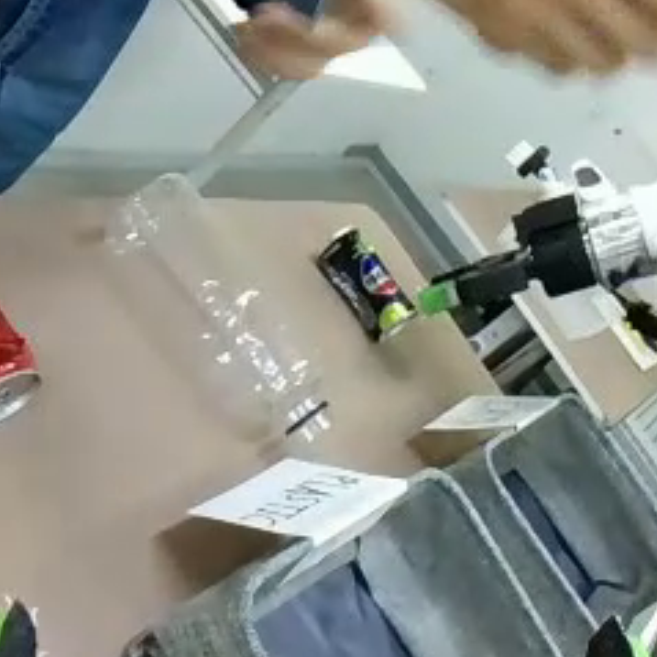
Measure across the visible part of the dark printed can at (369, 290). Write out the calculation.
Real size ~ 11.1 cm
Opposite edges: (333, 240), (398, 329)
Apparent size = sqrt((398 - 333)**2 + (329 - 240)**2) = 110 px
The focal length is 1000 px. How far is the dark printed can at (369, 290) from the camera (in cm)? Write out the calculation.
Depth = focal length * real size / apparent size = 1000 * 11.1 / 110 = 100.9 cm
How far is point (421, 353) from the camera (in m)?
1.062
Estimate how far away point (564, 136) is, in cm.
351.5
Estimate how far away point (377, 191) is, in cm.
384.6
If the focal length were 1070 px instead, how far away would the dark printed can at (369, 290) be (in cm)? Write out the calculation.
Depth = focal length * real size / apparent size = 1070 * 11.1 / 110 = 108.0 cm
